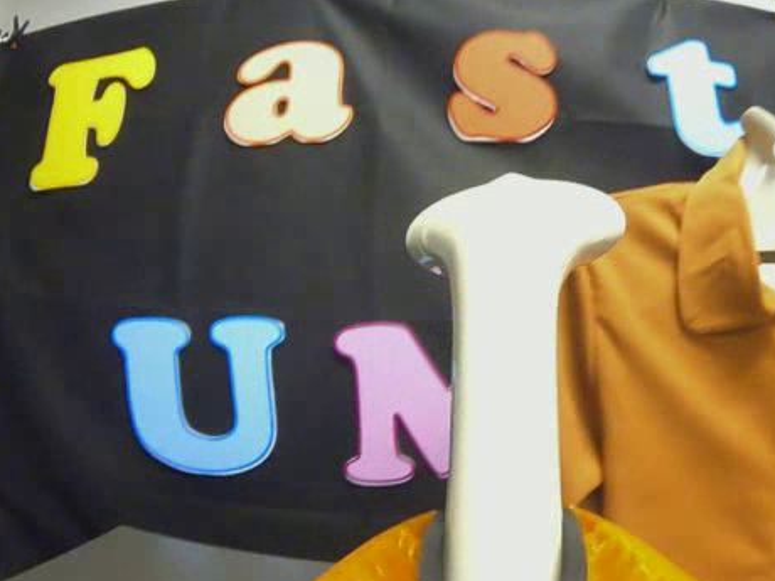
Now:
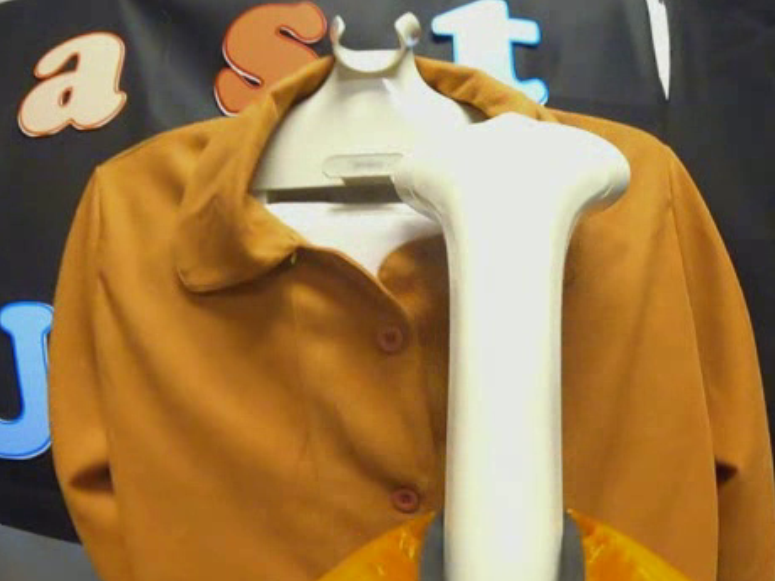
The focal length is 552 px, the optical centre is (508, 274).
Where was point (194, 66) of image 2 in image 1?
[422, 86]
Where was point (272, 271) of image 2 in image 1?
[768, 319]
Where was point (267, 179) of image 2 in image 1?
[752, 245]
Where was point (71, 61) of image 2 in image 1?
[281, 69]
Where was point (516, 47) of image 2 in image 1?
[719, 90]
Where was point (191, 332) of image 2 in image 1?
[695, 368]
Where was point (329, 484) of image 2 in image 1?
out of view
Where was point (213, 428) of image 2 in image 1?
[711, 440]
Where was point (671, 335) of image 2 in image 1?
out of view
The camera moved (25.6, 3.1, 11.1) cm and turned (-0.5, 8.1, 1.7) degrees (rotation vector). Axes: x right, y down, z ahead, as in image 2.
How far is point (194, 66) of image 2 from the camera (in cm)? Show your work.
In image 1: (422, 86)
Lens distortion: too large to triangulate
Depth: about 79.1 cm
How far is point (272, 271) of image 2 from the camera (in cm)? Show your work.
In image 1: (768, 319)
Lens distortion: too large to triangulate
Depth: about 27.4 cm
